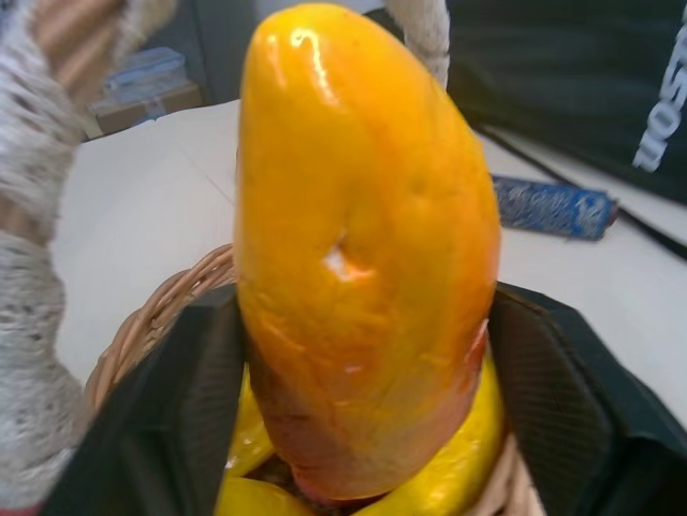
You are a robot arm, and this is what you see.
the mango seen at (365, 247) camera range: 65 mm.
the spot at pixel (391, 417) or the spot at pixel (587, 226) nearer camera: The spot at pixel (391, 417).
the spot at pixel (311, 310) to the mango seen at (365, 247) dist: 13 mm.
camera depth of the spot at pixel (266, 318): 72 mm.
